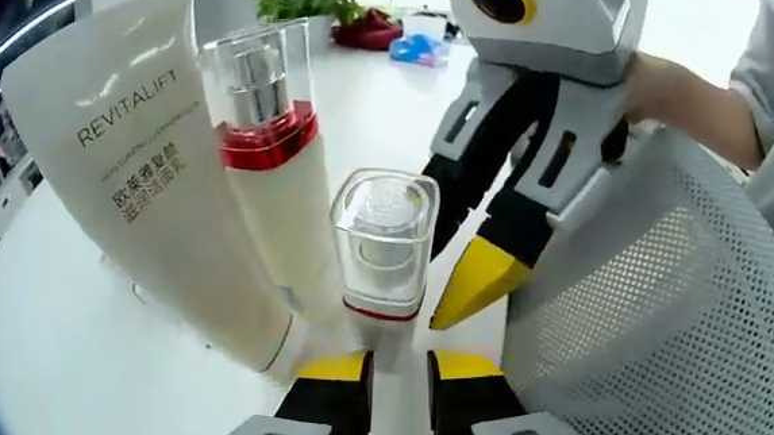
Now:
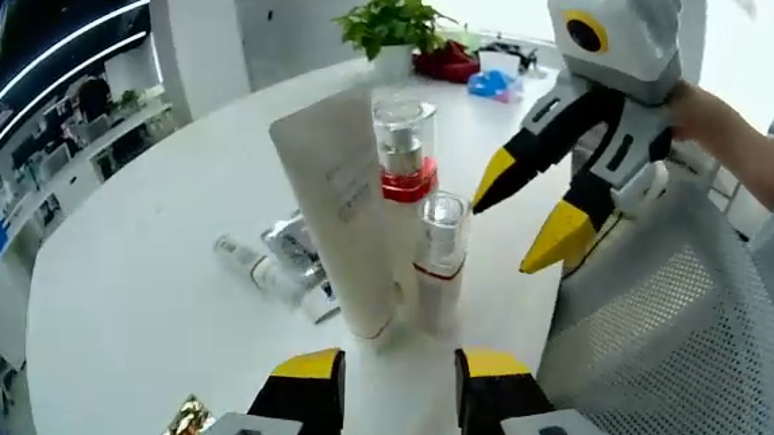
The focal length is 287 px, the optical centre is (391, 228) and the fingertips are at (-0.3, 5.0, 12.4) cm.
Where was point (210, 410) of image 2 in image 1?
out of view
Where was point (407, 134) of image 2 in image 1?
[262, 60]
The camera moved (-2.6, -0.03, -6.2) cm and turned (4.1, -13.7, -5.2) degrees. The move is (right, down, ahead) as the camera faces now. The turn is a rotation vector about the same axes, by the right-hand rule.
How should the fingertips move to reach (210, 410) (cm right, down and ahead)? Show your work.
Match in image 1: out of view, so can't triangulate
Estimated depth ≈ 16.8 cm
Right of the camera ≈ -15.3 cm
Down from the camera ≈ 15.2 cm
From the fingertips = (right, down, depth) − fingertips = (-15.3, 15.2, 16.8) − (-0.3, 5.0, 12.4) = (-15.0, 10.2, 4.4) cm
Between the fingers? no
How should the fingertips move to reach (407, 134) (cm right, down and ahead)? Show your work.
Match in image 1: (262, 60)
Lens distortion: too large to triangulate
Estimated depth ≈ 14.4 cm
Right of the camera ≈ 0.8 cm
Down from the camera ≈ -4.9 cm
From the fingertips = (right, down, depth) − fingertips = (0.8, -4.9, 14.4) − (-0.3, 5.0, 12.4) = (1.1, -9.9, 2.0) cm
Between the fingers? no
